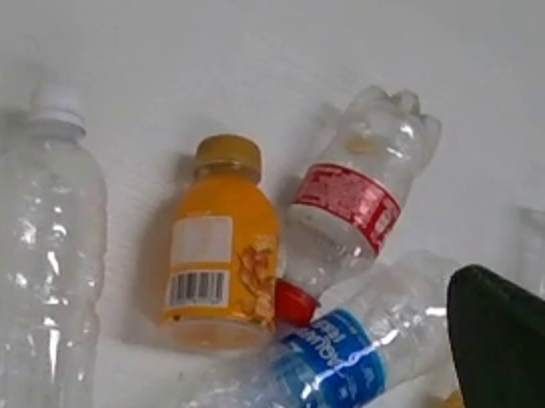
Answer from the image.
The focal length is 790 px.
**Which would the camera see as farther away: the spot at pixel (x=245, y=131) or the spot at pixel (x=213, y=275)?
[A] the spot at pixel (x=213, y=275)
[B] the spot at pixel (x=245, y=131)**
B

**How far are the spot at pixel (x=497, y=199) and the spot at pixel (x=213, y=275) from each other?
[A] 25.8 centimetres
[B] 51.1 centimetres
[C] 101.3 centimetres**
A

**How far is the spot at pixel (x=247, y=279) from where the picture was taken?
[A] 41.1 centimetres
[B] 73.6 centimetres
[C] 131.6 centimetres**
A

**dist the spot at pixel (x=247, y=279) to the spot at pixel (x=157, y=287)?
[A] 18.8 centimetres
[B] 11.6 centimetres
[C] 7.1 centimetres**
C

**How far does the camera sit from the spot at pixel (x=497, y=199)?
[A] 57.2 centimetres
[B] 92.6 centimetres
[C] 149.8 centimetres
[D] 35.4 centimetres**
A

